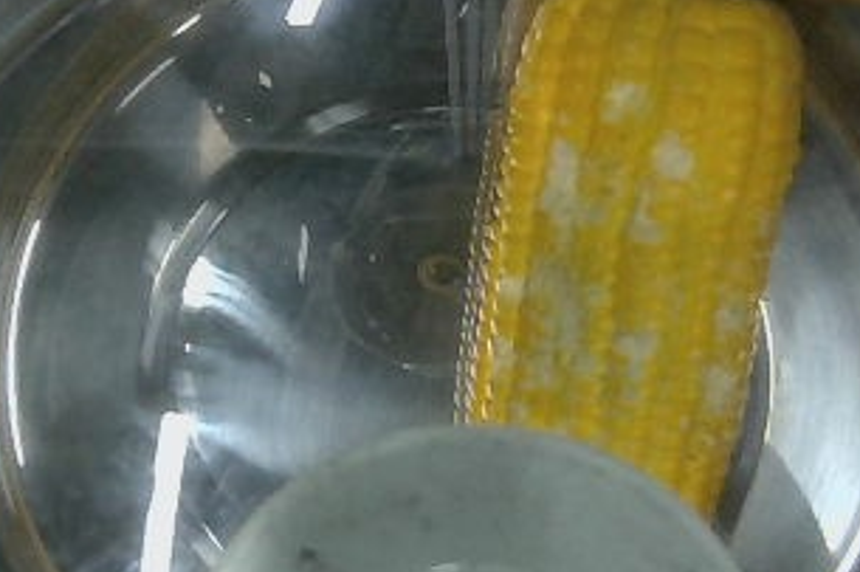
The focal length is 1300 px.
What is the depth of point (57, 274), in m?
0.27
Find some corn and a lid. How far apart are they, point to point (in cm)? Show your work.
Corn: pixel (641, 167), depth ≈ 21.5 cm
Lid: pixel (86, 232), depth ≈ 26.8 cm
Offset across the image ≈ 10.4 cm
Depth offset = 26.8 - 21.5 = 5.3 cm
Straight-line distance = √(offset across the image² + depth offset²) = √(10.4² + 5.3²) = 11.7 cm
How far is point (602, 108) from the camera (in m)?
0.21
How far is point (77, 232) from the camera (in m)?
0.27
